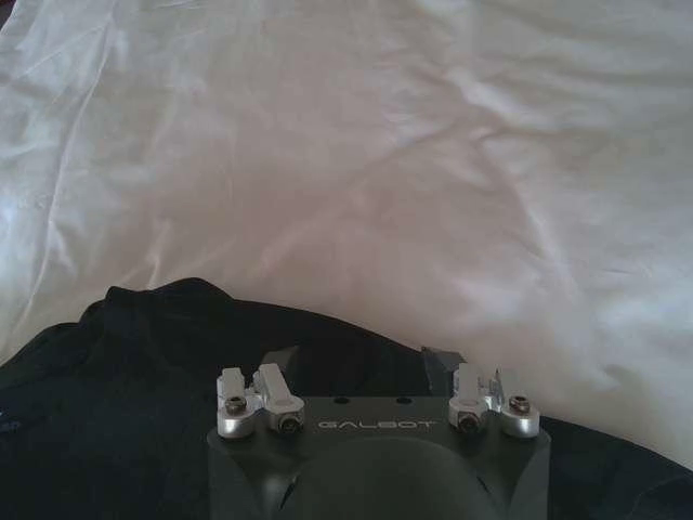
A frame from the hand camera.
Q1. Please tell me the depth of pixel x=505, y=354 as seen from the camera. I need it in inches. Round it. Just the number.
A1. 9

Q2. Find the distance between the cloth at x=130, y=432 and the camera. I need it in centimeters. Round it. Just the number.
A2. 23

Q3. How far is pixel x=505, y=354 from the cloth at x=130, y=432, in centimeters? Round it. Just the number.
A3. 21

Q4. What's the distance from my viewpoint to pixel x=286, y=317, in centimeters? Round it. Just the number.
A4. 25

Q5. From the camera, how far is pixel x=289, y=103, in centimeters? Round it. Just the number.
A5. 40

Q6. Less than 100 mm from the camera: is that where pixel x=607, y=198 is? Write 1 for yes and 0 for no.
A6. 0

